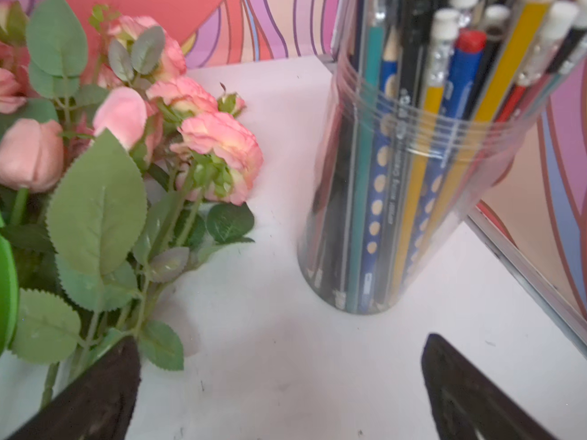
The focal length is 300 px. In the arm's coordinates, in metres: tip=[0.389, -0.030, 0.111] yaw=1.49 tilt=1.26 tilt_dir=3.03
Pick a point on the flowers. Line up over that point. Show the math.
Flowers: pixel (216, 144)
Spot straight below the gripper: (268, 417)
Offset right in the picture ≈ -0.048 m
Offset up in the picture ≈ 0.144 m
Picture right, in the arm's axes = (cos(yaw), sin(yaw)) = (cos(1.49), sin(1.49)) = (0.081, 0.997)
Picture up, in the arm's axes = (-sin(yaw), cos(yaw)) = (-0.997, 0.081)
Move = offset right × picture right + offset up × picture up = -0.048 × (0.081, 0.997) + 0.144 × (-0.997, 0.081) = (-0.147, -0.036) m
New position = tip + move = (0.389, -0.030) + (-0.147, -0.036) = (0.242, -0.066) m
Distance to move = √((-0.147)² + (-0.036)²) = 0.151 m
Lined up before the move (within 0.02 m)? 0.151 ≥ 0.02, so no
